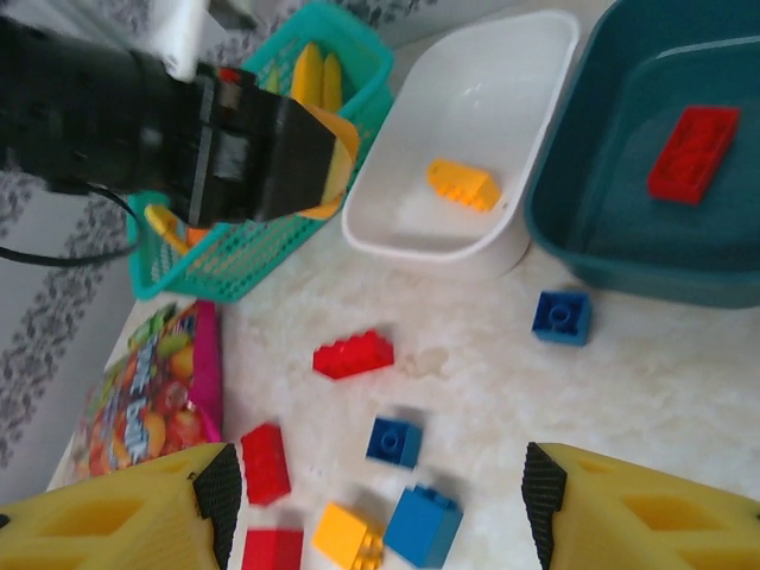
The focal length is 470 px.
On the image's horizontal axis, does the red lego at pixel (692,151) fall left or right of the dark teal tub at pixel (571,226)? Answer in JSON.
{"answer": "right"}
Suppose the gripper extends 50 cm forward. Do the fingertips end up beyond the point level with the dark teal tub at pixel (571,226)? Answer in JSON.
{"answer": true}
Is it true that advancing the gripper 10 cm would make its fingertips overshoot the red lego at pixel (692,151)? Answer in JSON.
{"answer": false}
